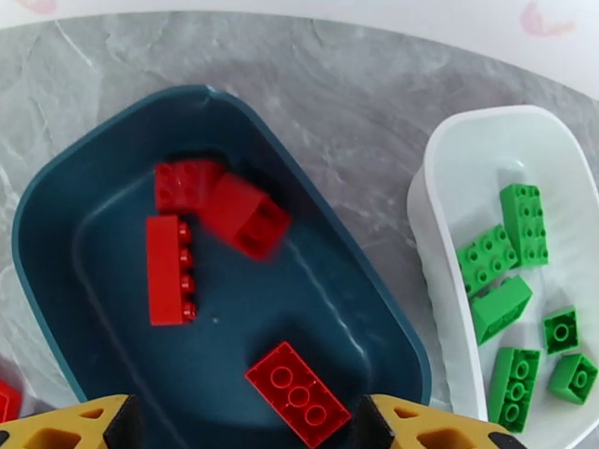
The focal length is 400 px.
Q: If I add a logo on one half, which half makes it overlap the part of the dark teal tray at pixel (40, 215), left or right?
A. right
B. left
A: B
Q: Suppose the image is cut down the middle and the two halves trade places. Would the part of the white tray at pixel (459, 169) then sit in the left-hand half?
A. yes
B. no
A: A
